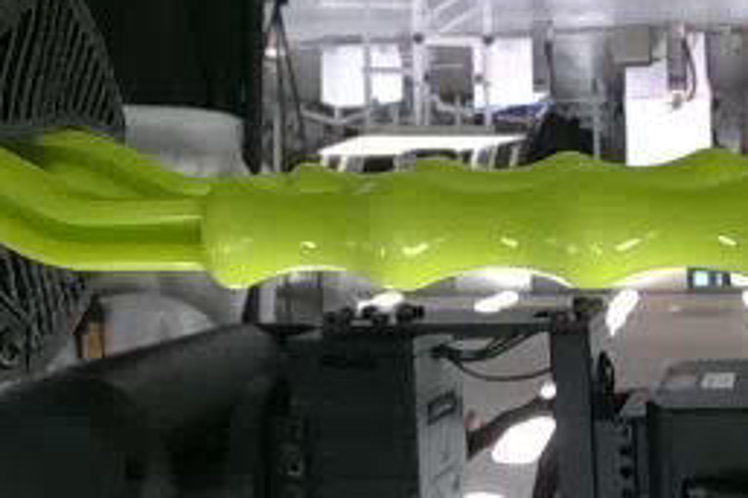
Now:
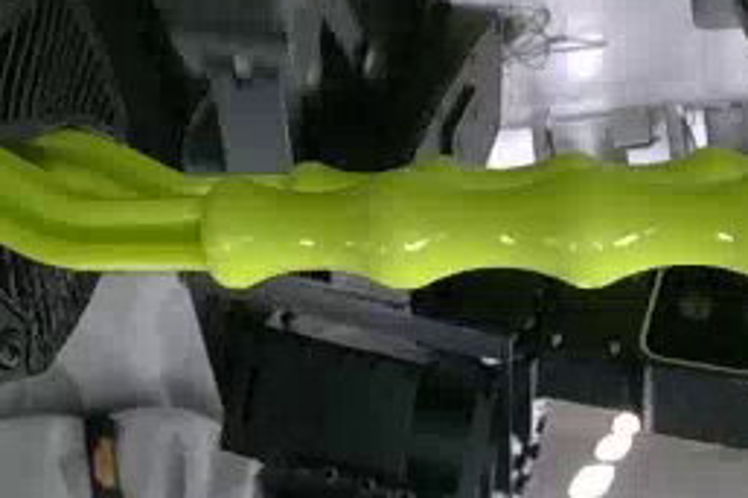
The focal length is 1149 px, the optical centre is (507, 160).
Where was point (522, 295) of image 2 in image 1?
hidden
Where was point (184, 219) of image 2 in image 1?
moved
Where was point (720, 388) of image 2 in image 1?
moved
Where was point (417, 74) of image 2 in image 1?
moved
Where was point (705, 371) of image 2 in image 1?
moved
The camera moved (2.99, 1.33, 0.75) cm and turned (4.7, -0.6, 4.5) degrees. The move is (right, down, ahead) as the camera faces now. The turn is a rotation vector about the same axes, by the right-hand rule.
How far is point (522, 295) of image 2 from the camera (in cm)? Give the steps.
Match in image 1: hidden, so can't triangulate
Depth by eye ≈ 31.7 cm
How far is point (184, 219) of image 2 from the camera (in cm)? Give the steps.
Match in image 1: it moved, so can't triangulate
Depth by eye ≈ 15.6 cm
